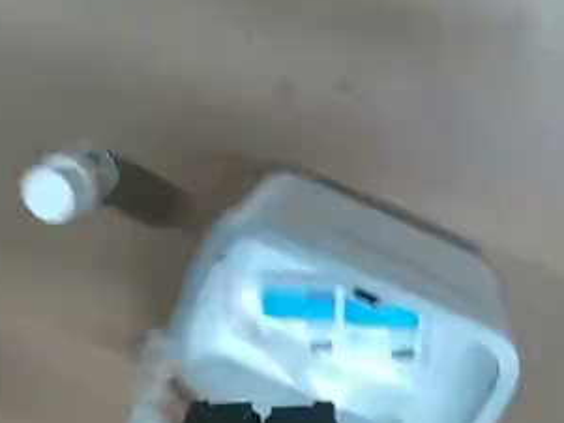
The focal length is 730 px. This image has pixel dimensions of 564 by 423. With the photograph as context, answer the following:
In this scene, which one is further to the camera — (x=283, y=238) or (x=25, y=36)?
(x=25, y=36)

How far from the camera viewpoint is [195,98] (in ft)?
1.408

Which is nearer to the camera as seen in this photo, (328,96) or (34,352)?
(328,96)

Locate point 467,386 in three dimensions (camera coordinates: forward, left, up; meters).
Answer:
(0.362, -0.094, -0.089)

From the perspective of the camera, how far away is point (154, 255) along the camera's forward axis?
464 millimetres

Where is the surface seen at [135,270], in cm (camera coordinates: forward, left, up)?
(46.9, 9.3, -3.8)

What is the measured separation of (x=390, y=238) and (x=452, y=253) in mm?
45

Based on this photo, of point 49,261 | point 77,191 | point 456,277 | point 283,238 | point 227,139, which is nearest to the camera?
point 283,238

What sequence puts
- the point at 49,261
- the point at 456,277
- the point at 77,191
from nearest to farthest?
the point at 456,277 → the point at 77,191 → the point at 49,261

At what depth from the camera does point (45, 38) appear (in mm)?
437

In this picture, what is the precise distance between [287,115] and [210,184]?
0.211 feet

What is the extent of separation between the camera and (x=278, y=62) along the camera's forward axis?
413mm

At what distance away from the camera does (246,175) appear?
0.436m

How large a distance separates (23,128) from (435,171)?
0.254 m

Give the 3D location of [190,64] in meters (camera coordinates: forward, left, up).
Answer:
(0.424, 0.053, 0.085)

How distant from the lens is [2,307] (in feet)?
1.632

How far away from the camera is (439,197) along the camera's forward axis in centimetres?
41.6

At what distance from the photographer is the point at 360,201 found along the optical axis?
0.427 m

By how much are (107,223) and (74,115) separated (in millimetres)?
71

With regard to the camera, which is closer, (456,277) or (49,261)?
(456,277)

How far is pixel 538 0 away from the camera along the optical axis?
1.236 feet

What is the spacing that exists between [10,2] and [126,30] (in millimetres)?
74

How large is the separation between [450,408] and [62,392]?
0.275 meters
